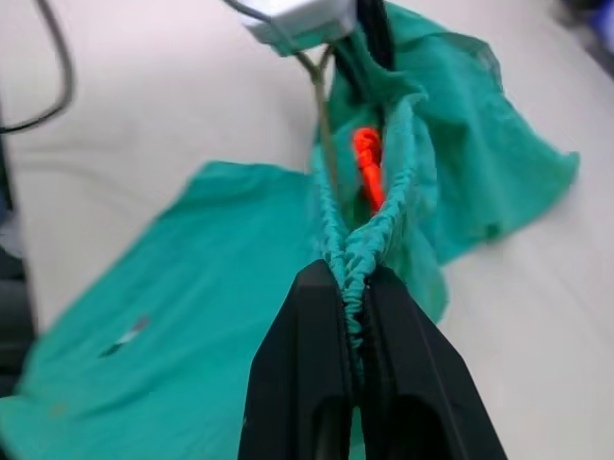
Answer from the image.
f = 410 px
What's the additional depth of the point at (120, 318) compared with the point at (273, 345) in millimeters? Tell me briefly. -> Estimated 187 millimetres.
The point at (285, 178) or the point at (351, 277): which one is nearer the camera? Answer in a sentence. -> Pretty sure it's the point at (351, 277).
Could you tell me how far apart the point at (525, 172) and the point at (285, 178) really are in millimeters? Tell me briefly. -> roughly 179 millimetres
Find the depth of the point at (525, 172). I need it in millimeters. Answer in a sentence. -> The depth is 306 millimetres.
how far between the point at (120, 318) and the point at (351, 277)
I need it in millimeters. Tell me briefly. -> Looks like 219 millimetres.
